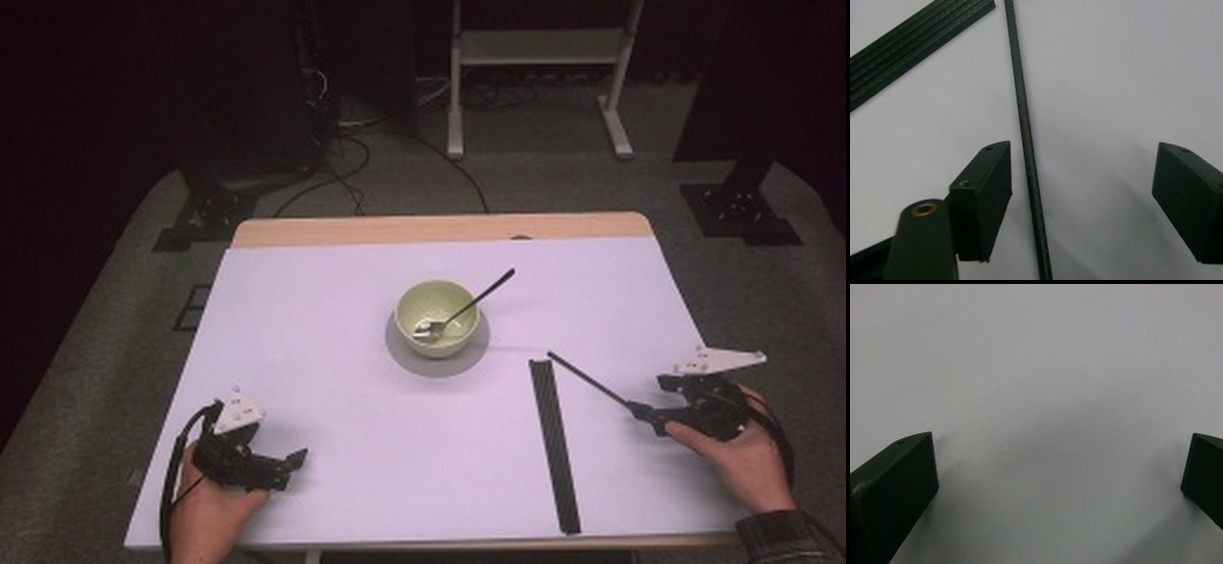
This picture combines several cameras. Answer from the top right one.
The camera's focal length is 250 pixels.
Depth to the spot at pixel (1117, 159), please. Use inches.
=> Approximately 4.8 in.
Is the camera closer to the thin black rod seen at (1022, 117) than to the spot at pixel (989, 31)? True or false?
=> True
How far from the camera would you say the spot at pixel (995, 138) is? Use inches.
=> It's 5.2 in away.
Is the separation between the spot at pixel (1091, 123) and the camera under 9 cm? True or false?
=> False
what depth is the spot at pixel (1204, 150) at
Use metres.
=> The camera is 0.121 m from the spot at pixel (1204, 150).
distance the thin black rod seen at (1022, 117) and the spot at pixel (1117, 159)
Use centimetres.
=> Around 5.3 cm, point to point.
